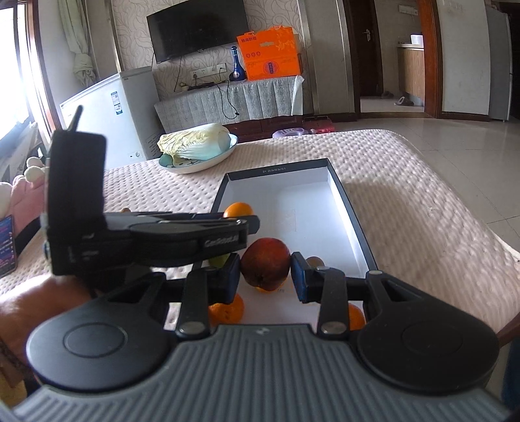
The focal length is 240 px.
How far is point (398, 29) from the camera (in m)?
2.36
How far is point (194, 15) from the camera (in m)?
1.59
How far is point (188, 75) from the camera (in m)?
2.00
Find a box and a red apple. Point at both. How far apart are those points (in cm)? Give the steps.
Box: at (269, 53), depth ≈ 149.8 cm
Red apple: at (266, 261), depth ≈ 13.1 cm
Difference across the image ≈ 108.0 cm
Depth difference = 149.8 - 13.1 = 136.7 cm
Straight-line distance = √(difference across the image² + depth difference²) = √(108.0² + 136.7²) = 174.2 cm
